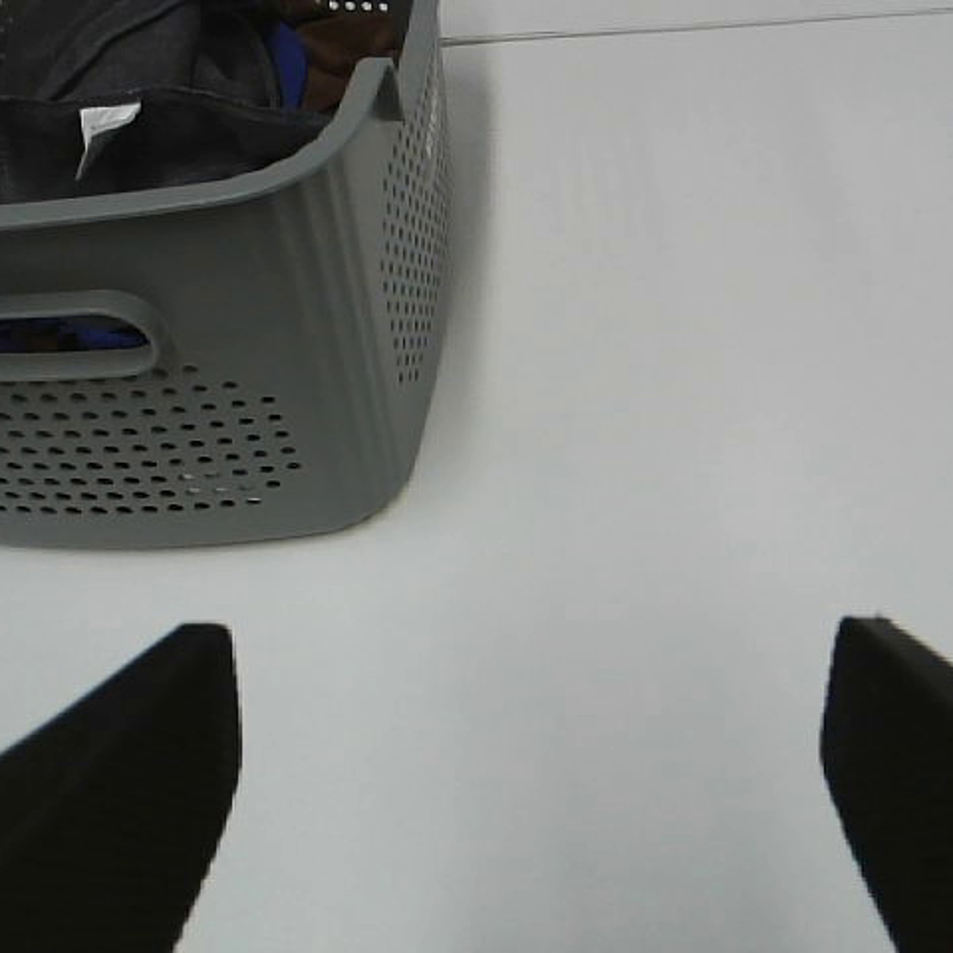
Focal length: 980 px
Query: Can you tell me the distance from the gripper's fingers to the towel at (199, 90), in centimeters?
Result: 37.7
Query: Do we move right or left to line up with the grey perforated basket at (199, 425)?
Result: left
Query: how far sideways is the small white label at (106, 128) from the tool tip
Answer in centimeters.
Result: 17.2 left
